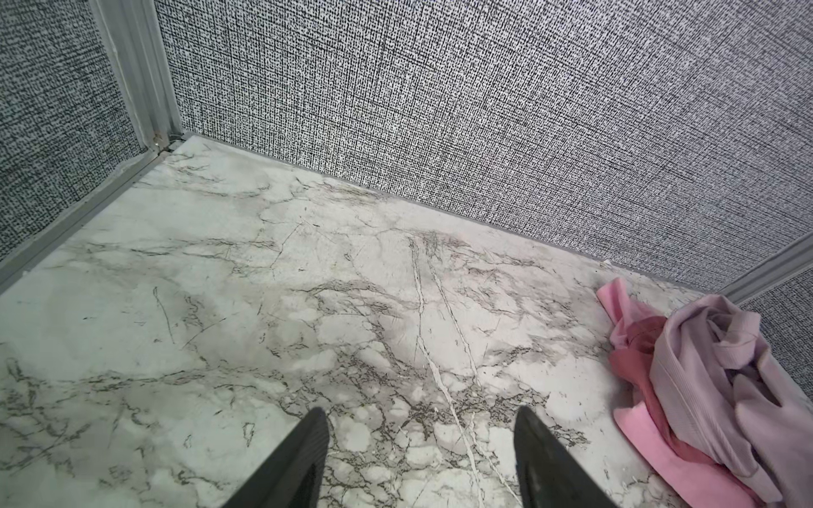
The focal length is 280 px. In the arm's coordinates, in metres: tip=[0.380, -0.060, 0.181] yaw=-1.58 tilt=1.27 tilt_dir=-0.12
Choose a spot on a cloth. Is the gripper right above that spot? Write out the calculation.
Cloth: at (732, 401)
Where the gripper would land: (338, 503)
Offset right in the picture: about 0.409 m
Offset up in the picture: about 0.086 m
Picture right, in the arm's axes = (cos(yaw), sin(yaw)) = (cos(-1.58), sin(-1.58)) = (-0.009, -1.000)
Picture up, in the arm's axes = (-sin(yaw), cos(yaw)) = (1.000, -0.009)
Move = offset right * picture right + offset up * picture up = 0.409 * (-0.009, -1.000) + 0.086 * (1.000, -0.009) = (0.082, -0.410) m
Target = tip + move = (0.380, -0.060) + (0.082, -0.410) = (0.462, -0.470) m
Length of the move = sqrt(0.082^2 + (-0.410)^2) = 0.418 m
Lined up (within 0.02 m)? 0.418 >= 0.02, so no
